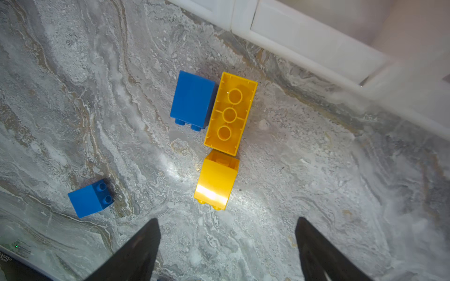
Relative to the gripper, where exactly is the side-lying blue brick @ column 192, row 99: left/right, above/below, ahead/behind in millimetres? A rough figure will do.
left: 29, up: 55, forward: 72
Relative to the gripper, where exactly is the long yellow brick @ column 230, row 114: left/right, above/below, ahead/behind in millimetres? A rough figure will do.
right: 3, up: 41, forward: 76
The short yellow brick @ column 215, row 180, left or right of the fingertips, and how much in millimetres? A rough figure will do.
left: 9
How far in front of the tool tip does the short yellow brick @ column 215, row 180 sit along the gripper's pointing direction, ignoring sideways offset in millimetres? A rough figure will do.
50
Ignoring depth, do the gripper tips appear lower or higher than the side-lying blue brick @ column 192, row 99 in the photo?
lower
